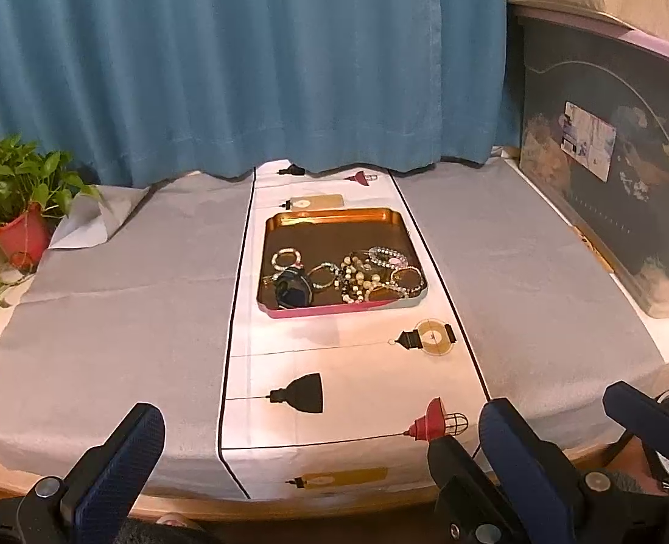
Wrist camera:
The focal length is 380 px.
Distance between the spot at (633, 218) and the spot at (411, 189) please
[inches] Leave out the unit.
19

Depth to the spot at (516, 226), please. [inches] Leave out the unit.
27

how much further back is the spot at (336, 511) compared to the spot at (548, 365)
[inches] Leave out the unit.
9

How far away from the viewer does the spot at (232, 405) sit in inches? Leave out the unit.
17

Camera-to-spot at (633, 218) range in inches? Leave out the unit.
20

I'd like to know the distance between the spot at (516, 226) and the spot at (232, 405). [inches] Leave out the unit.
24

